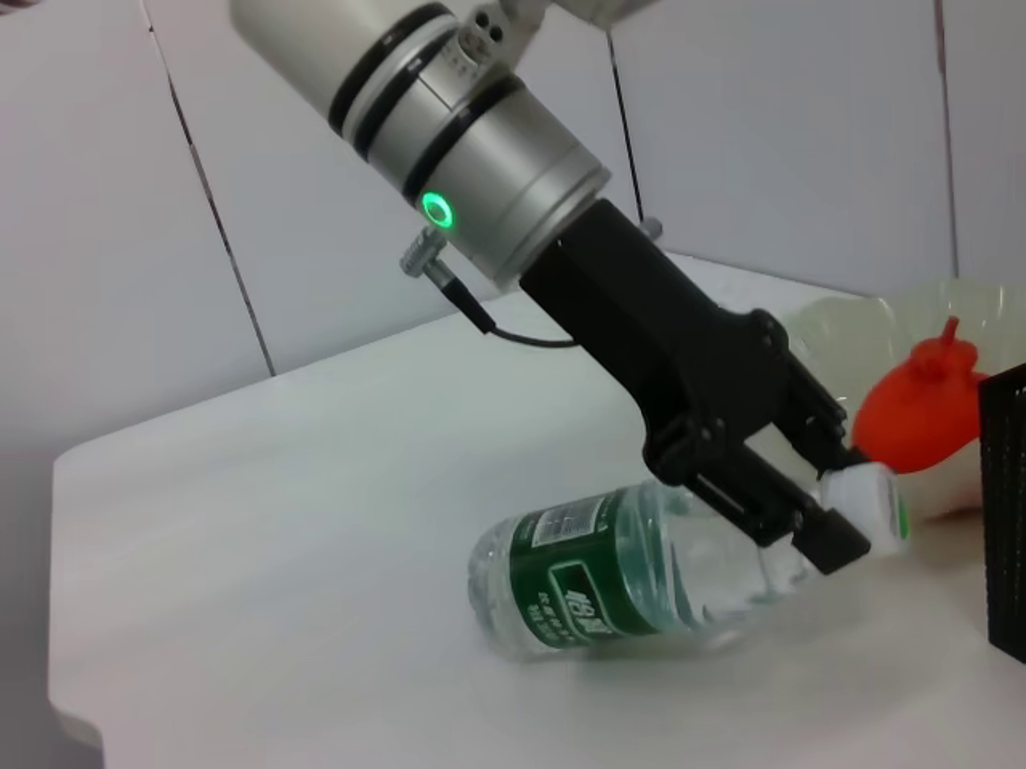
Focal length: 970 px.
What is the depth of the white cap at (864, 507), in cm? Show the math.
Actual size ~ 3.1 cm
Edge pixels: (853, 468), (878, 556)
Size in the image = sqrt((878 - 853)**2 + (556 - 468)**2) = 91 px
Distance from the camera = focal length * actual size / size in the image = 970 * 3.1 / 91 = 33.0 cm
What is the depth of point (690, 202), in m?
0.923
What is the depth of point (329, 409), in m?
0.784
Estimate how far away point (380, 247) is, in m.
0.917
